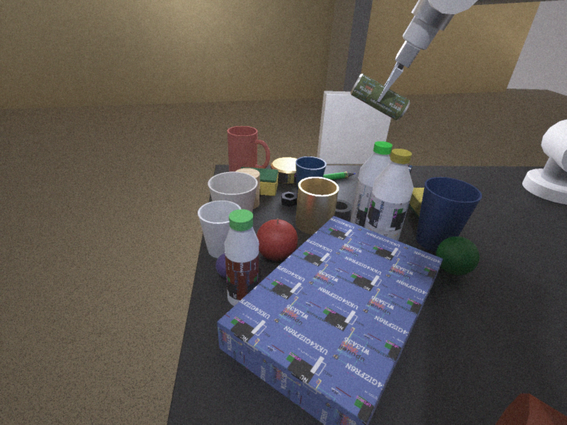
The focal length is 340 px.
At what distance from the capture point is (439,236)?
58.2 cm

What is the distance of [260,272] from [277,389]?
194 millimetres

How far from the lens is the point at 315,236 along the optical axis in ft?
1.770

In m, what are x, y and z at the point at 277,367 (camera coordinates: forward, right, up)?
(0.356, -0.006, -0.165)

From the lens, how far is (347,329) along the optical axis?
39.0 centimetres

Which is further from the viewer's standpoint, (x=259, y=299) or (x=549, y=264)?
(x=549, y=264)

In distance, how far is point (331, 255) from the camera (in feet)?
1.649

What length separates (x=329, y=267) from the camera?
1.574ft

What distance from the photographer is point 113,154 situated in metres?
2.431

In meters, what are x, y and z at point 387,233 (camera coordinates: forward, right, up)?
(0.560, 0.173, -0.035)

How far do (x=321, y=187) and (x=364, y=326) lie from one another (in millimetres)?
319

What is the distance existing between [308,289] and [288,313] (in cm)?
4.9

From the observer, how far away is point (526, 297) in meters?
0.519

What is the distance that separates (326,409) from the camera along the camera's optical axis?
1.099 feet

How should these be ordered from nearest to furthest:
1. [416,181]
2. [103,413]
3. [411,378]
[411,378], [416,181], [103,413]

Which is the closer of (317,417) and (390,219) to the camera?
(317,417)

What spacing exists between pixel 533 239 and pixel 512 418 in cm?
60.6
